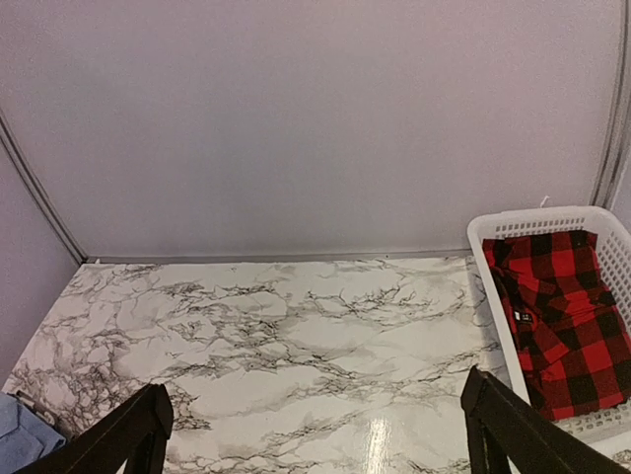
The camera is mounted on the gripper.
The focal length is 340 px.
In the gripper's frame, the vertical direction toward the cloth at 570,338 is down.
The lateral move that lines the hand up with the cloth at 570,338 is 344mm to the right.
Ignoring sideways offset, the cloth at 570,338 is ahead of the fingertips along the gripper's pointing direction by 181mm.
